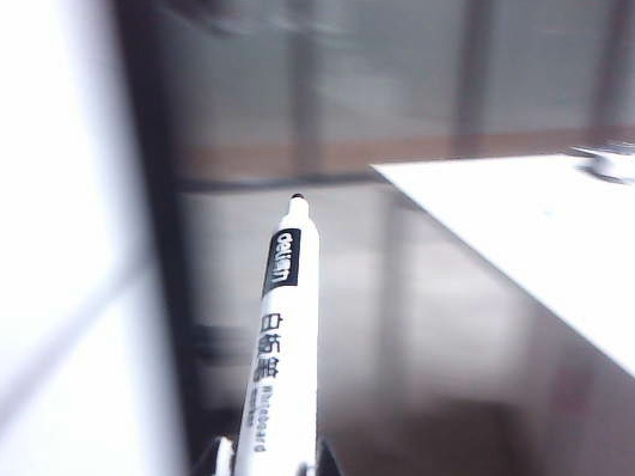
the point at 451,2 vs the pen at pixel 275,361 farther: The point at 451,2
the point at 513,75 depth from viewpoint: 3.21 metres
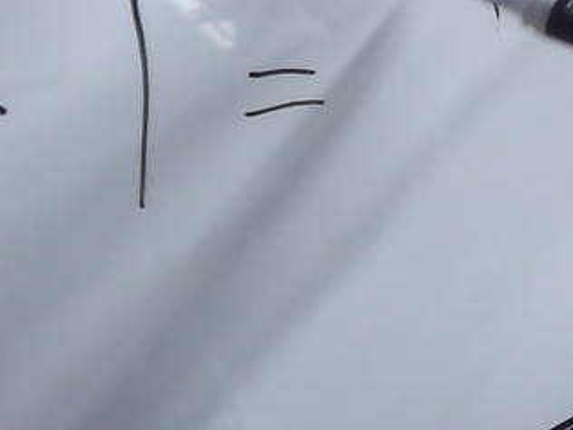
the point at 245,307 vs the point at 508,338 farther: The point at 508,338
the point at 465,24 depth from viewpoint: 0.29 metres
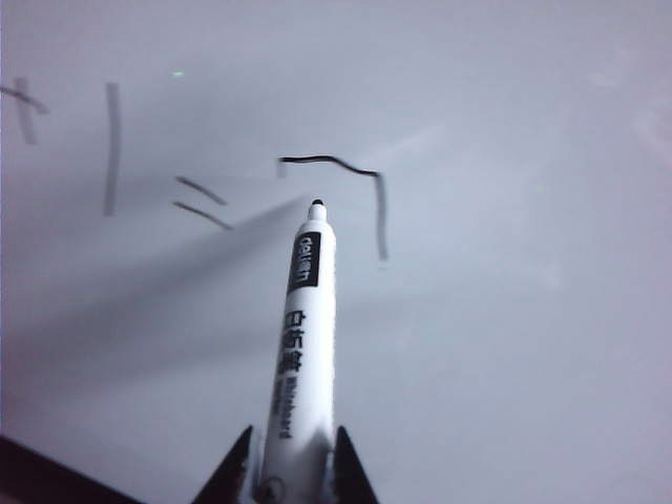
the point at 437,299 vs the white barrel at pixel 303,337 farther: The point at 437,299
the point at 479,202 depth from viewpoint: 0.19 metres
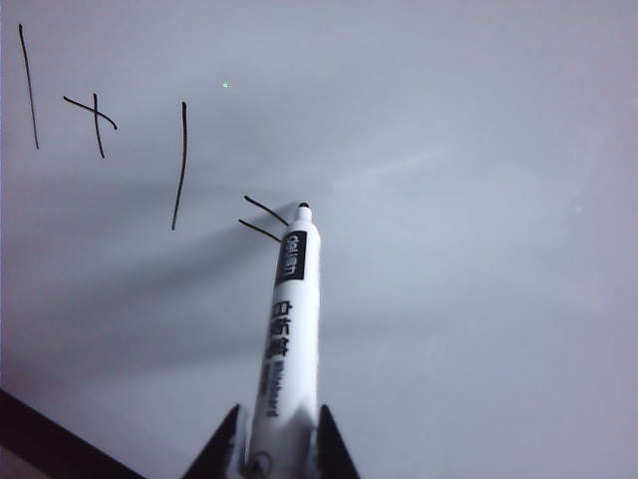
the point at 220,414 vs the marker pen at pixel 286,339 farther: The point at 220,414
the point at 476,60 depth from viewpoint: 0.15 metres
